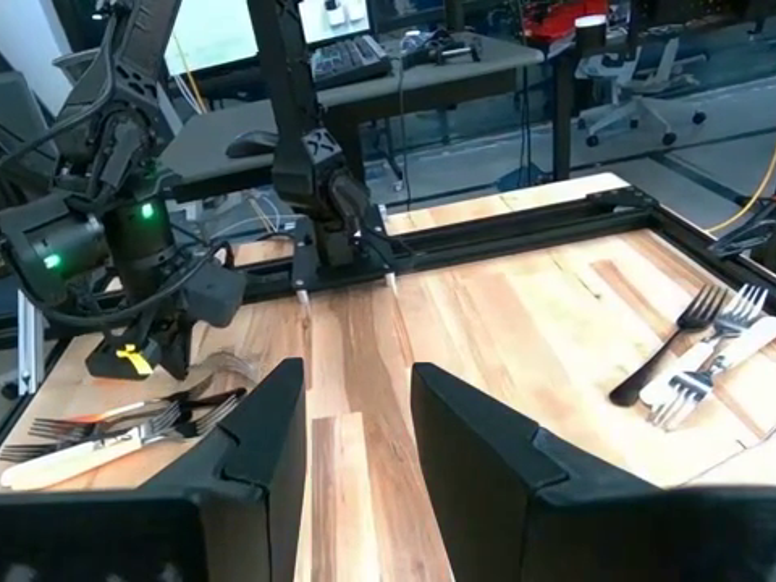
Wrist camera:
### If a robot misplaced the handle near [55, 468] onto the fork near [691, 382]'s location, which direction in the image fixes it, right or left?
Left.

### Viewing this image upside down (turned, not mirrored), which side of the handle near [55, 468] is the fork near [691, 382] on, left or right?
Left.

